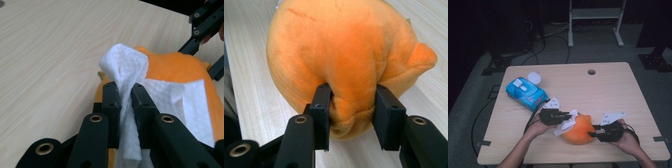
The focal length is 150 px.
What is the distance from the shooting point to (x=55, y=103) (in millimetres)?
199

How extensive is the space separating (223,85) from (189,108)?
227mm

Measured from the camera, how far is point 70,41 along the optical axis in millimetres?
282

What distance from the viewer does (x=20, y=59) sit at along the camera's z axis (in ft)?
0.785

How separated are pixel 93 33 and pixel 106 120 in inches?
10.61

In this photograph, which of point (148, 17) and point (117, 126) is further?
point (148, 17)

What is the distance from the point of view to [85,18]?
1.116ft

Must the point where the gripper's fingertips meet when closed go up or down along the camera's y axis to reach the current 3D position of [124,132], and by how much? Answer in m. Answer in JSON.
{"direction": "down", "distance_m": 0.019}

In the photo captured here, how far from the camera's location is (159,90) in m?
0.105

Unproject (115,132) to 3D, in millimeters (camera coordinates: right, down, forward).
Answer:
(2, 25, 79)

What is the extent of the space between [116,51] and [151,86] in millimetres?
37

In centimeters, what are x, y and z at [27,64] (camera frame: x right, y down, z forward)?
(-13.4, -3.0, 23.4)

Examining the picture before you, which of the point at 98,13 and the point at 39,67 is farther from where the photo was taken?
the point at 98,13

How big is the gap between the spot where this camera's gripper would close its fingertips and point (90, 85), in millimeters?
120

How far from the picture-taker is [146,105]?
78mm

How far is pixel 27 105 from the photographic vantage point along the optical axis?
7.54 inches

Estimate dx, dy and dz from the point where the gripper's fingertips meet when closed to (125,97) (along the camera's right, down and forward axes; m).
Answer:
(0.001, 0.002, -0.017)

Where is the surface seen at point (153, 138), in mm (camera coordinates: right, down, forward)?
(20, 26, 73)

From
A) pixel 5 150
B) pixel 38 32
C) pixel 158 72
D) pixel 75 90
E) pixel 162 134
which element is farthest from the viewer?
pixel 38 32

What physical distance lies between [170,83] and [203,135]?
37 mm

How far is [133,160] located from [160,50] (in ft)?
0.878

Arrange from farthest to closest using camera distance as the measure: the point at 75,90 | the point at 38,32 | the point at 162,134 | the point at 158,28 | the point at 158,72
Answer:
the point at 158,28
the point at 38,32
the point at 75,90
the point at 158,72
the point at 162,134

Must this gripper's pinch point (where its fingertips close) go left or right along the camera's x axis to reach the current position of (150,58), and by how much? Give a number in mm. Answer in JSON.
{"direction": "right", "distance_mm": 28}

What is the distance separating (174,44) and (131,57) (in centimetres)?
24.7

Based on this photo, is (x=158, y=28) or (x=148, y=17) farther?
(x=148, y=17)

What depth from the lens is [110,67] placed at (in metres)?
0.114

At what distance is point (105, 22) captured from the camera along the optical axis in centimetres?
34.0
